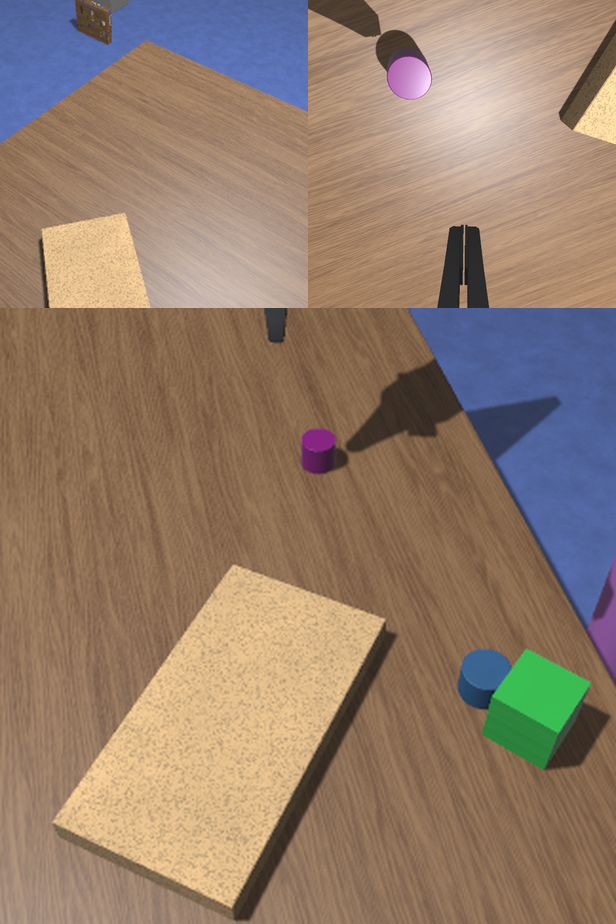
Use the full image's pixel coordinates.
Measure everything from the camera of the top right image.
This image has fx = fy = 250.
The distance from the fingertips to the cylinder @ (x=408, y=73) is 12 centimeters.
